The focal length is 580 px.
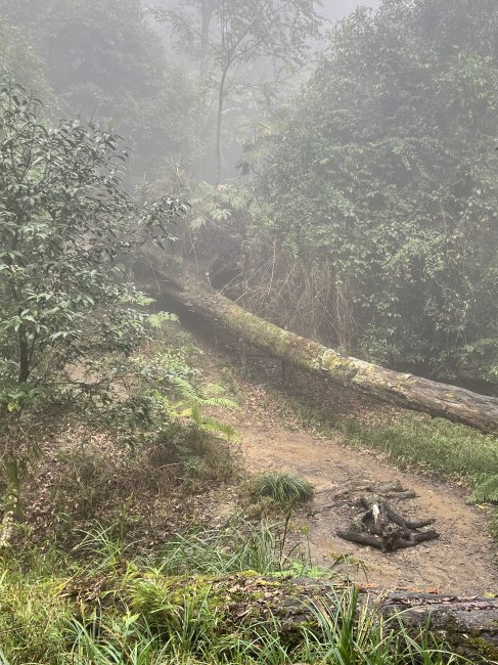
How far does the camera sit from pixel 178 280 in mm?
15739

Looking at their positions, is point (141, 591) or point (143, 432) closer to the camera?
point (141, 591)

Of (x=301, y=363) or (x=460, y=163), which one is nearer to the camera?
(x=301, y=363)

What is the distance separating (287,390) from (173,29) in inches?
742

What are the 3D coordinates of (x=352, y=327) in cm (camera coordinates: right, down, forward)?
(258, -10, 1419)

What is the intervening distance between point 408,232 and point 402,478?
701 centimetres

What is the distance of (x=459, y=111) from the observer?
50.6 ft

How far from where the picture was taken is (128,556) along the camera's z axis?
6.55 meters

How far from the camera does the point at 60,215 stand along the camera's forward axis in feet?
24.9

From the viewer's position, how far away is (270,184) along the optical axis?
679 inches

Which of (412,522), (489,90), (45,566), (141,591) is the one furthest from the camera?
(489,90)

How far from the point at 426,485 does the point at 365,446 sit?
1796 millimetres

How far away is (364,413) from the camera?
12.2m

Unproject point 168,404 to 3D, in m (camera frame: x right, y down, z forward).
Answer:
(-1.24, 1.14, 9.08)

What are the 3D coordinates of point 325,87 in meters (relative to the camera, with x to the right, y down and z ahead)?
(2.39, -7.43, 18.02)

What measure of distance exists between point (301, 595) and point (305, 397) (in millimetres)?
8579

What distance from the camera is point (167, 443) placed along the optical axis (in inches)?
348

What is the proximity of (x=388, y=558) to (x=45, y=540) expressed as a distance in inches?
162

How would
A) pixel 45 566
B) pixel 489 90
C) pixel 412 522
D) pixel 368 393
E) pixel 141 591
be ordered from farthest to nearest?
pixel 489 90, pixel 368 393, pixel 412 522, pixel 45 566, pixel 141 591

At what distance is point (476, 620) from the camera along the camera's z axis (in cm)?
384

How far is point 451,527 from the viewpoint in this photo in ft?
25.3

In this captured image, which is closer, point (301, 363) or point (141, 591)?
point (141, 591)

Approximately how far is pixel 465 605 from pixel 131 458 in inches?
210
